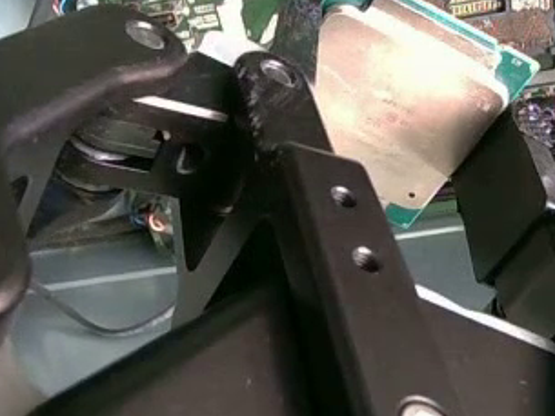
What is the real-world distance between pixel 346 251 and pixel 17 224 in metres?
0.035

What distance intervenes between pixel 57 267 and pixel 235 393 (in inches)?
10.82

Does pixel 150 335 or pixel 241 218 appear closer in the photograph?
pixel 241 218

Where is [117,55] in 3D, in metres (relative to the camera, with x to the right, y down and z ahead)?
(-0.022, -0.022, 0.102)

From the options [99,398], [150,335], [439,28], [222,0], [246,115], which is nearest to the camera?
[99,398]

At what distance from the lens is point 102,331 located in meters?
0.285

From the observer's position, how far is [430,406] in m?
0.068

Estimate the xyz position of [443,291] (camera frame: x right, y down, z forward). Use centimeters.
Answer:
(5.9, 3.0, 25.7)

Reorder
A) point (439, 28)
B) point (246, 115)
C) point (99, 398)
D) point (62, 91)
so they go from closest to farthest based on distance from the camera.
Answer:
point (99, 398) → point (62, 91) → point (246, 115) → point (439, 28)

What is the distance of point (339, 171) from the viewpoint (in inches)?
3.78

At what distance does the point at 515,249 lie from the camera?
126 millimetres

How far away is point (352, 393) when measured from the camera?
0.221 feet

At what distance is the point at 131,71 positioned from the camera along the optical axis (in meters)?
0.102

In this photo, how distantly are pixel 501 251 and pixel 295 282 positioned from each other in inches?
2.35

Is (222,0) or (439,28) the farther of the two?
(222,0)

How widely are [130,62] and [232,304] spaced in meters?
0.041

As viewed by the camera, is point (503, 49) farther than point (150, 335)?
No

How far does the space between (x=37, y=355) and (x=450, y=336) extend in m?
0.231

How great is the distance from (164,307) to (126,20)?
7.55 inches

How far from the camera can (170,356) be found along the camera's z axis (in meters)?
0.071

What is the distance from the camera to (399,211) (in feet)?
0.525

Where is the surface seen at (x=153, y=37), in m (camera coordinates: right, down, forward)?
(-0.019, -0.026, 0.109)

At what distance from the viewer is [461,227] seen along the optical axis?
0.936 ft
